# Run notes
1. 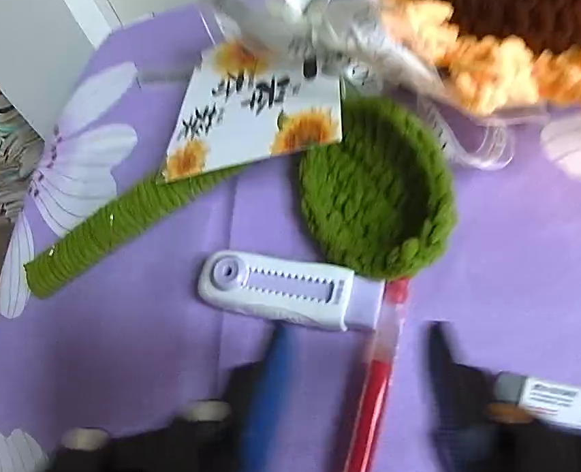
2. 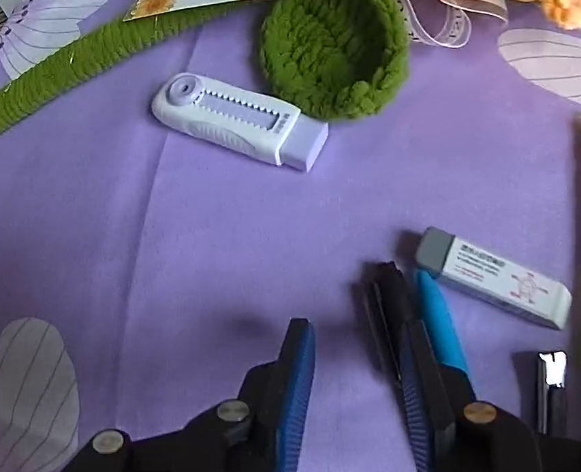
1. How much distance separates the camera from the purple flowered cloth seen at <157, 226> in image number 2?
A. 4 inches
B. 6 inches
B
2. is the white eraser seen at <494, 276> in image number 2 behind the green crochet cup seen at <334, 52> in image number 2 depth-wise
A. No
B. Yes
A
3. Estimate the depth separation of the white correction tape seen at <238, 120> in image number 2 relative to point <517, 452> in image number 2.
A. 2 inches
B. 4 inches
B
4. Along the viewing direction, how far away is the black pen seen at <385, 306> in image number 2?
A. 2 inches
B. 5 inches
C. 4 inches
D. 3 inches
B
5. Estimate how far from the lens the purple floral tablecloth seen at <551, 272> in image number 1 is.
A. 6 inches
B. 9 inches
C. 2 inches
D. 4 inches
A
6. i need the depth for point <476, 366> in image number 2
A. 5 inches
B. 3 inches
A
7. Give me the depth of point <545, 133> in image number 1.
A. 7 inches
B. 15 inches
A
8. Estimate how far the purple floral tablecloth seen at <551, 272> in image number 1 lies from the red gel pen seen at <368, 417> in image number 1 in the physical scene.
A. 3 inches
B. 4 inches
B
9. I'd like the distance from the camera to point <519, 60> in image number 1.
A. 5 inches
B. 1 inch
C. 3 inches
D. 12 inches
A
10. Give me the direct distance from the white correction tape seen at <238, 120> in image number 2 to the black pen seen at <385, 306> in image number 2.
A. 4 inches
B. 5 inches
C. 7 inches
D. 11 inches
A
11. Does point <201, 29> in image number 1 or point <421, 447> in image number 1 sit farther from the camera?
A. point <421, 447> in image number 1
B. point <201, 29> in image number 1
B
